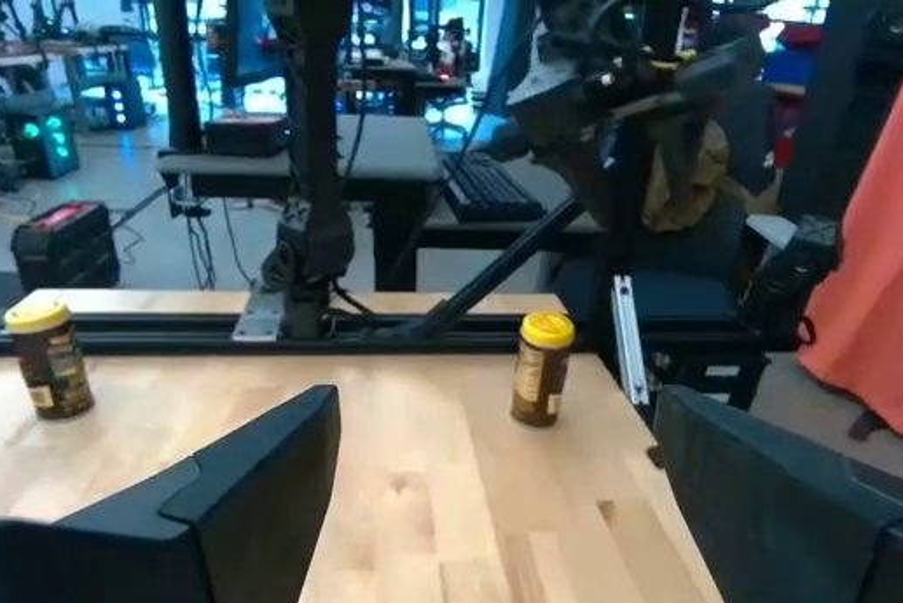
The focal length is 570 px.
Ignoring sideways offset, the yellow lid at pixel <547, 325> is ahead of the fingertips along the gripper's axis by 408 millimetres.
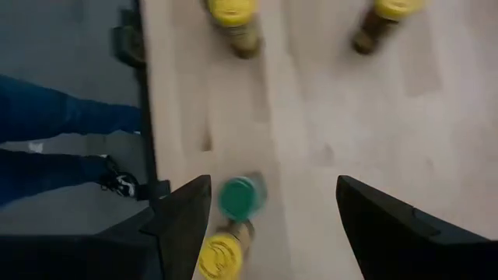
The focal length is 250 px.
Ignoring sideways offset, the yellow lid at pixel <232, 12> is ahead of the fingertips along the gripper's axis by 213 millimetres.
